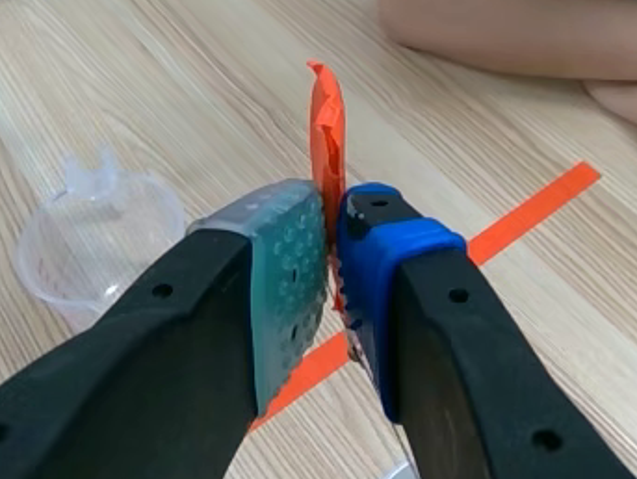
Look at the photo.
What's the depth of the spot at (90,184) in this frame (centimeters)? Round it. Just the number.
47
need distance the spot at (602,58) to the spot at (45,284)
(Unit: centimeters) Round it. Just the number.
41
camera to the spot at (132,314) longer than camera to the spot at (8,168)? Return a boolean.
false
